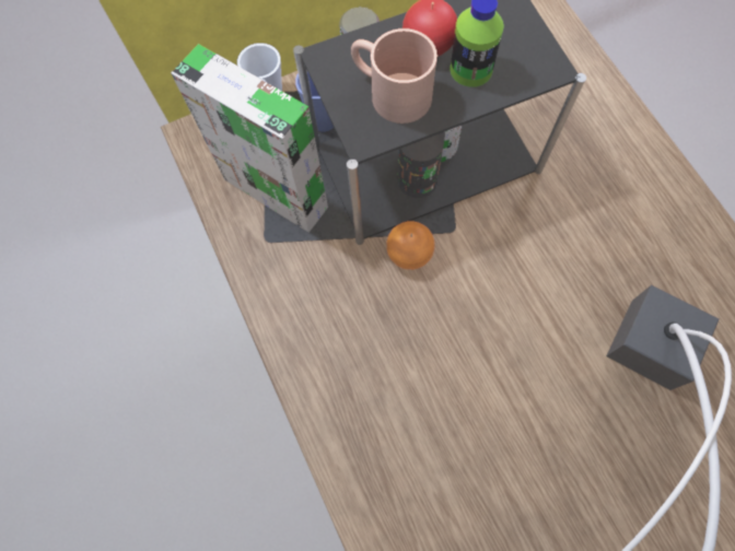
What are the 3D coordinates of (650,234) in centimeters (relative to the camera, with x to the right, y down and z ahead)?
(46.5, -6.8, 101.6)

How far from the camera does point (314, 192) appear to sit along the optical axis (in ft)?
3.138

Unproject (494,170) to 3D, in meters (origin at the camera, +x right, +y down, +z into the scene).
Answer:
(0.217, -0.180, 1.055)

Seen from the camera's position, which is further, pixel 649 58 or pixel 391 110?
pixel 649 58

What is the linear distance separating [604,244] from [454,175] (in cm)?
27.1

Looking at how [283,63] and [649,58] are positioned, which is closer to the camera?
[283,63]

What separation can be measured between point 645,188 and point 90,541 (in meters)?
1.611

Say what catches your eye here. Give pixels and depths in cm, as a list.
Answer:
- mug [403,65]: 81.6 cm
- box [255,136]: 81.1 cm
- bottle [476,43]: 74.8 cm

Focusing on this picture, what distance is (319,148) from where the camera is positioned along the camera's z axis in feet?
3.540

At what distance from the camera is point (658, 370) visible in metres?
0.885

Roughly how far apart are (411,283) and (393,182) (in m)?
0.182

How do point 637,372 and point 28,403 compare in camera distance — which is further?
point 28,403

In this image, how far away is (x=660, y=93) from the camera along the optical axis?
2.106m

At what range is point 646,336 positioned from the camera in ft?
2.878

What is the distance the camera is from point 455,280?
3.274 feet

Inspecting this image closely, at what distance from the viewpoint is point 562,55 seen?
839 mm

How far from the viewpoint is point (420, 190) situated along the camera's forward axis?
40.02 inches

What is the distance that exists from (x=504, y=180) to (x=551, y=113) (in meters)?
0.169
